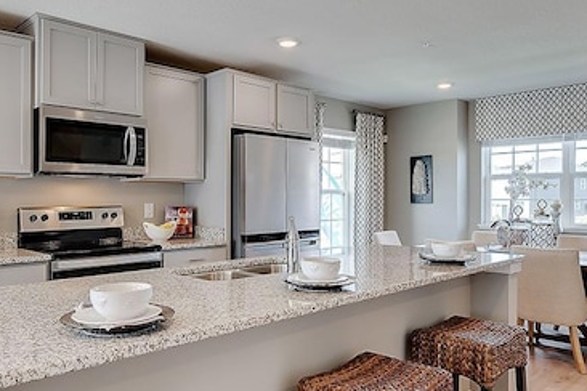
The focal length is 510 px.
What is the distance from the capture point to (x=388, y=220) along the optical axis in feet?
22.4

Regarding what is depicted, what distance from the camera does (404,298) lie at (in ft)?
7.95

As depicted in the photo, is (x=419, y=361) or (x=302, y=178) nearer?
(x=419, y=361)

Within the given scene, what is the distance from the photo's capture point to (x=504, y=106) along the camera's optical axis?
5915mm

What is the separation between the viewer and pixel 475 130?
622 centimetres

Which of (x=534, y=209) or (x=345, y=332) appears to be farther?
(x=534, y=209)

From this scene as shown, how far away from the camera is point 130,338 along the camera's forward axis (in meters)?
1.13

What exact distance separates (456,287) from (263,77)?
9.10 feet

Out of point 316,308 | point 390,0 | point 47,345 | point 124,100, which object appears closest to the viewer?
point 47,345

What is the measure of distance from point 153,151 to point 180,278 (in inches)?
93.0

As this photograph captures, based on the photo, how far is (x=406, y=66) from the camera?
15.3 ft

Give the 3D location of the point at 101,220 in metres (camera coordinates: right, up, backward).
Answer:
(-1.53, -0.20, -4.13)

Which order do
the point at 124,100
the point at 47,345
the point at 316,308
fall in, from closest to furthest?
the point at 47,345 → the point at 316,308 → the point at 124,100

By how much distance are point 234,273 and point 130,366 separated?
97cm

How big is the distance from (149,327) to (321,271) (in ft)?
2.32

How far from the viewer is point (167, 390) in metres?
1.46

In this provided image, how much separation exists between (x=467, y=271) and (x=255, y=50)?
8.76 ft

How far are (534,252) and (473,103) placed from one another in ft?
10.0

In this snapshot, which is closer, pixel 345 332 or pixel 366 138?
pixel 345 332

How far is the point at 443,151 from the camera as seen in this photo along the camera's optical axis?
6243mm

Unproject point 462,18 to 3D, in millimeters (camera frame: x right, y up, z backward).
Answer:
(1118, 1163, -3435)

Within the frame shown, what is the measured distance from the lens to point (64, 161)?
357cm

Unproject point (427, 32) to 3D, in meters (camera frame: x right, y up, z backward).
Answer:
(0.96, 1.16, -3.73)
